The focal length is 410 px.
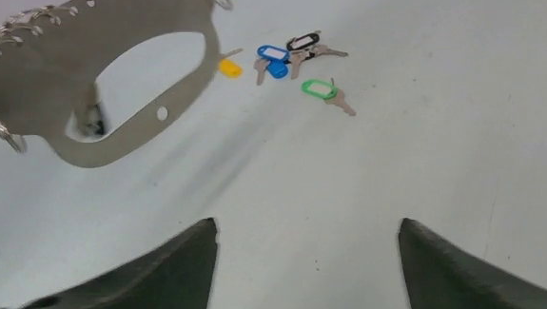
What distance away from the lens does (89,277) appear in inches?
15.68

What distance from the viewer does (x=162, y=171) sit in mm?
470

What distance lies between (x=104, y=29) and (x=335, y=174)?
0.828ft

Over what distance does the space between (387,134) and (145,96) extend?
1.087ft

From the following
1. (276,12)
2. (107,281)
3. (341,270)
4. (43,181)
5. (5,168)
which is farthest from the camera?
(276,12)

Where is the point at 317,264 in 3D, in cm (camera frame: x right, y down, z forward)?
(3.8, 9.5, 34.6)

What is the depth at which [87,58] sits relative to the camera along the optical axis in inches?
8.67

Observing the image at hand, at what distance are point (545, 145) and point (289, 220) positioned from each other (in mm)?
254

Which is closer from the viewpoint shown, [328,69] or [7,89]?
[7,89]

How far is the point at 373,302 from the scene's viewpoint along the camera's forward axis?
312 millimetres

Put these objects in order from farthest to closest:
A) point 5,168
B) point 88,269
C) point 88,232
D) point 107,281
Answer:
1. point 5,168
2. point 88,232
3. point 88,269
4. point 107,281

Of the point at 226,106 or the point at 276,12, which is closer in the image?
the point at 226,106

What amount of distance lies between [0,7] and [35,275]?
45.2 centimetres

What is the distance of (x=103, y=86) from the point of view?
61.6 centimetres

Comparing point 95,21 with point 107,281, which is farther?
point 95,21

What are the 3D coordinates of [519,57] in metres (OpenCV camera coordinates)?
(0.284, -0.112, 0.453)

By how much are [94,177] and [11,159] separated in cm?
14.2

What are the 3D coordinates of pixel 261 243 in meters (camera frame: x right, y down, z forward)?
(-0.011, 0.082, 0.375)

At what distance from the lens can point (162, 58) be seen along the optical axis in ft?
2.059

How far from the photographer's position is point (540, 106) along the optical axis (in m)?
0.401

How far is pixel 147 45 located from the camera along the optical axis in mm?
665

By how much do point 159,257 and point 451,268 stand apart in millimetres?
72

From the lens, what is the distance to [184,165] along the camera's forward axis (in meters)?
0.468
